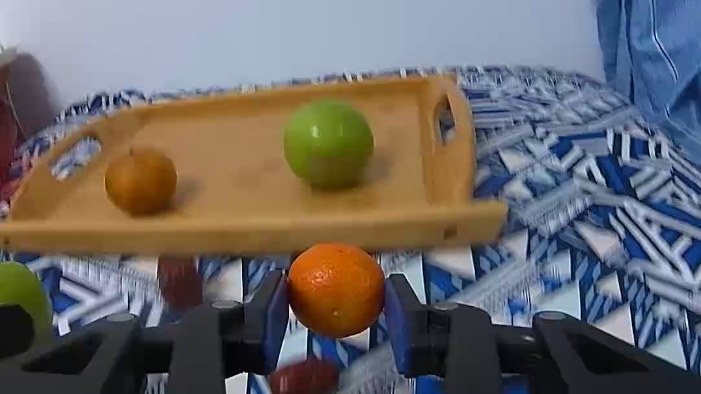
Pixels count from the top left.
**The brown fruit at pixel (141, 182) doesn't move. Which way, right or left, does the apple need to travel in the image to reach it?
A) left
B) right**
A) left

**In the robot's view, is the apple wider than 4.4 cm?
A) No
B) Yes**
B) Yes

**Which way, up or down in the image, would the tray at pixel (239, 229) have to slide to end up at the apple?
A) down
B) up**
B) up

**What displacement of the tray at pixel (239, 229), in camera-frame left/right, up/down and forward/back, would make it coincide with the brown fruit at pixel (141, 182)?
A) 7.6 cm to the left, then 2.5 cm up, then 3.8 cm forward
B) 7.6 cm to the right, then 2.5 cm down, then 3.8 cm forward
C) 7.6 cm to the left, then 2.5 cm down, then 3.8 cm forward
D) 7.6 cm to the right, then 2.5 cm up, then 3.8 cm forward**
A) 7.6 cm to the left, then 2.5 cm up, then 3.8 cm forward

